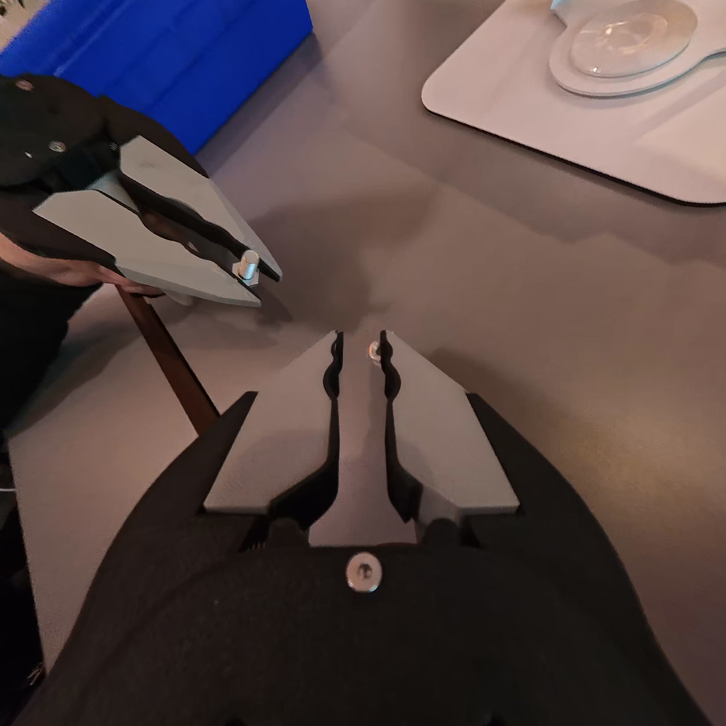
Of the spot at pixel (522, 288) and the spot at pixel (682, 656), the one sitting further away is the spot at pixel (522, 288).
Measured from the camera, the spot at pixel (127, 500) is 0.21 m away.
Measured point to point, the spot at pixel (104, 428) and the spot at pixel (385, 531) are 0.23 m apart.
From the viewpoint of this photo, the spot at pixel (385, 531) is 0.15 m away.
